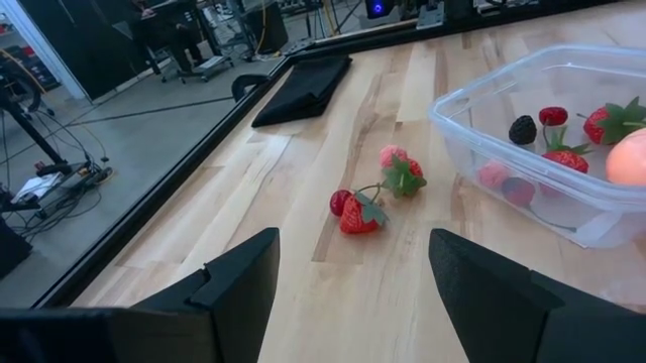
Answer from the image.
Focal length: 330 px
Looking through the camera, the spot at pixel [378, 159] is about 0.368 meters away.
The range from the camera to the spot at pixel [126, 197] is 2.300 meters.
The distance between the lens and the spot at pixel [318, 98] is 0.516 meters.
